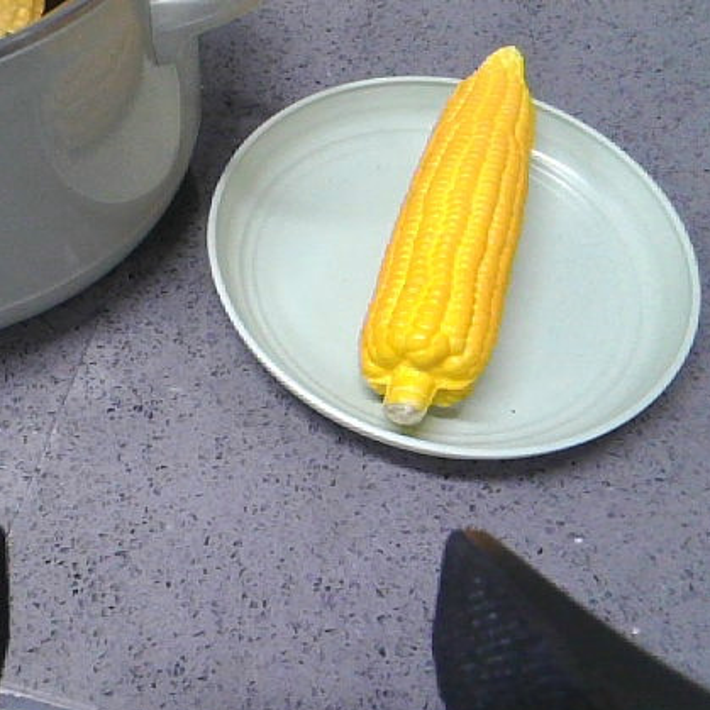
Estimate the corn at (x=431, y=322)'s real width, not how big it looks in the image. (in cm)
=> 4.5 cm.
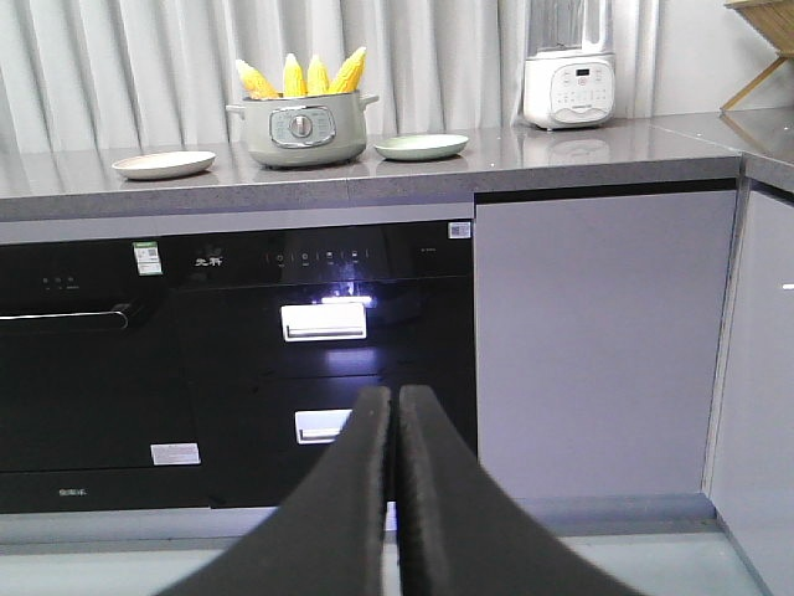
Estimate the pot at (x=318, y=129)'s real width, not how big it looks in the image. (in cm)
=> 13.2 cm.
